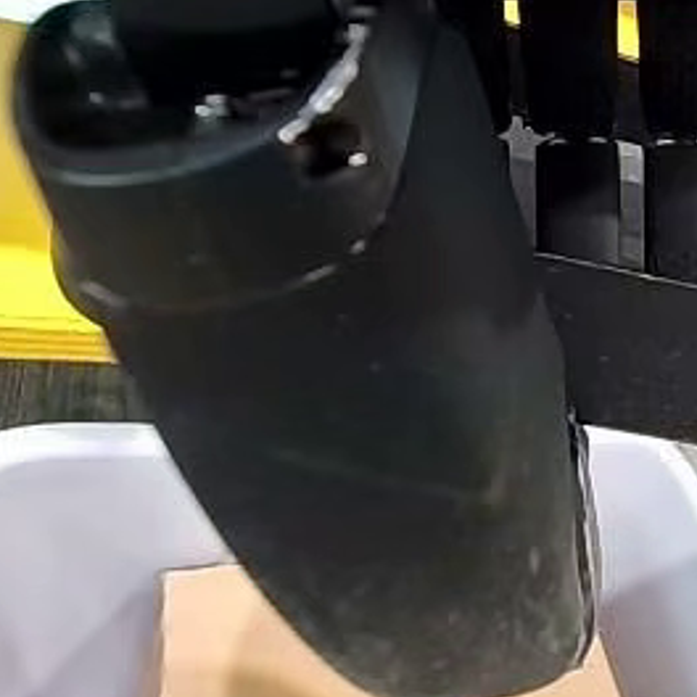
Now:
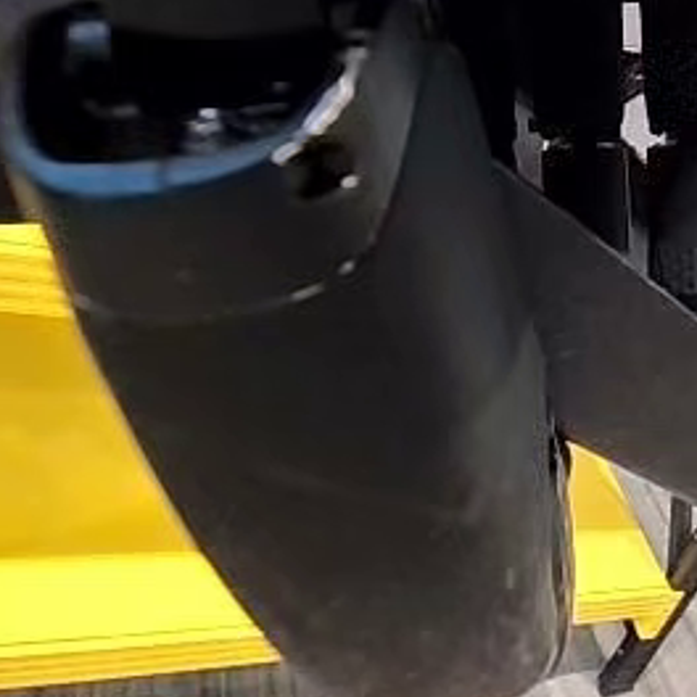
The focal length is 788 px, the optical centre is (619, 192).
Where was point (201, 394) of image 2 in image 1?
on the gripper
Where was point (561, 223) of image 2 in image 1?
on the gripper
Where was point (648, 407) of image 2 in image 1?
on the gripper
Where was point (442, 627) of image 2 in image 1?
on the gripper
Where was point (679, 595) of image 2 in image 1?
out of view
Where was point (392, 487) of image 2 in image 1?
on the gripper
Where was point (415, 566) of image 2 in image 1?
on the gripper
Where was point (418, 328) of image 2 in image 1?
on the gripper
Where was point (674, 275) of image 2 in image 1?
on the gripper
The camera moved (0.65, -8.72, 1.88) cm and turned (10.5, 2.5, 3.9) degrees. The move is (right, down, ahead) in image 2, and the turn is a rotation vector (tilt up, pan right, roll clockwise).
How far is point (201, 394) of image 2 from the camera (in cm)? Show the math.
Same point in image 1: it moves with the camera, so can't triangulate
Estimated depth ≈ 6.1 cm
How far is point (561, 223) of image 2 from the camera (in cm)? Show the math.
Same point in image 1: it moves with the camera, so can't triangulate
Estimated depth ≈ 7.8 cm
